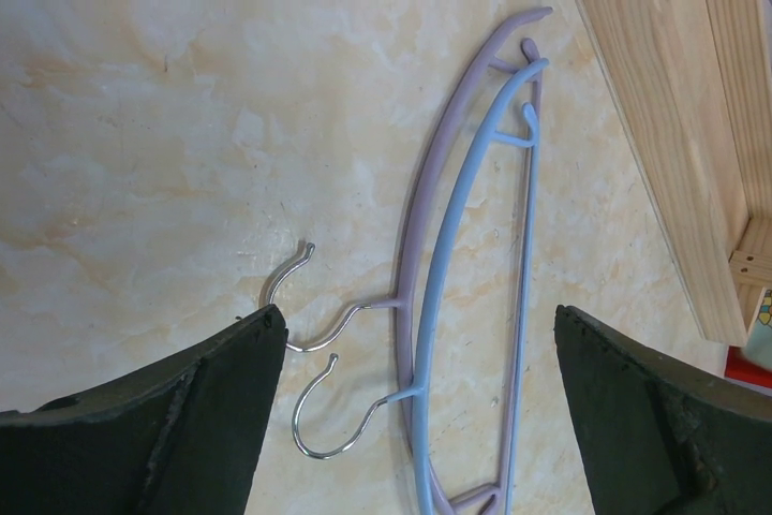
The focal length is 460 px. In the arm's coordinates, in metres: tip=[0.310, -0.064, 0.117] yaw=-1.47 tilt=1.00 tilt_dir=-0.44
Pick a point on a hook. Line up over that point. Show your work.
Hook: pixel (302, 256)
Where the gripper would land: (286, 284)
Error right in the image ≈ 0.008 m
Error up in the image ≈ 0.014 m
Image right, in the arm's axes = (cos(yaw), sin(yaw)) = (cos(-1.47), sin(-1.47)) = (0.101, -0.995)
Image up, in the arm's axes = (-sin(yaw), cos(yaw)) = (0.995, 0.101)
Move = error right × image right + error up × image up = 0.008 × (0.101, -0.995) + 0.014 × (0.995, 0.101) = (0.015, -0.007) m
New position = tip + move = (0.310, -0.064) + (0.015, -0.007) = (0.325, -0.071) m
Length of the move = √(0.015² + (-0.007)²) = 0.017 m
Already lined up (within 0.02 m)? 0.017 < 0.02, so yes
